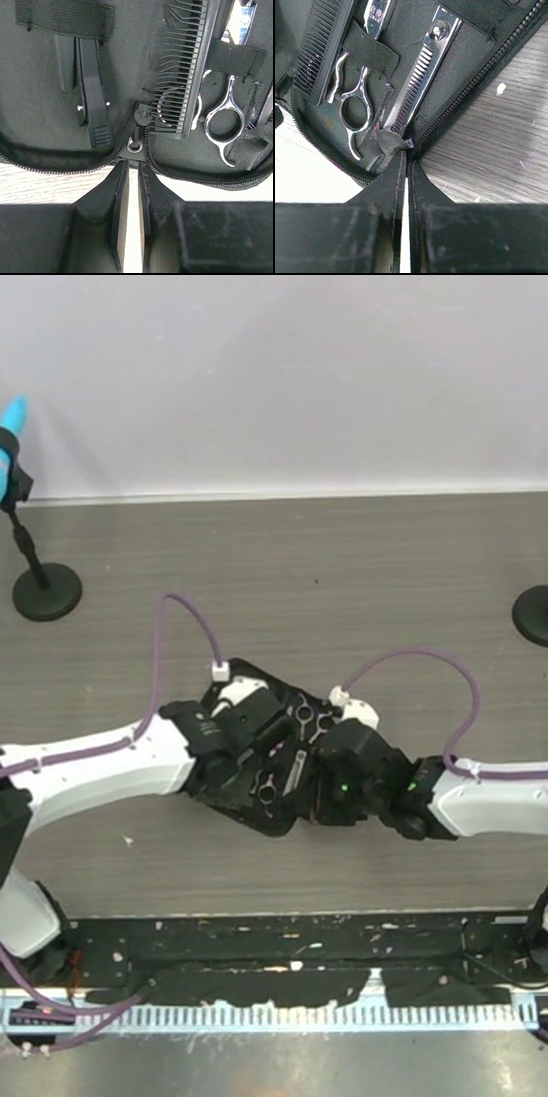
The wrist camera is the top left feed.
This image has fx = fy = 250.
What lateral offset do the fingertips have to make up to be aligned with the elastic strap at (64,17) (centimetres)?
Left by 3.0 cm.
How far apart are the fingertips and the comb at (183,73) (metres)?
0.062 m.
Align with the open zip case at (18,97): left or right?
Left.
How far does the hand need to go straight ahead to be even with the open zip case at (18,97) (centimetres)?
3.1 cm.
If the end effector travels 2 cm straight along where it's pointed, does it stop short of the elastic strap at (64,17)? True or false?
True.
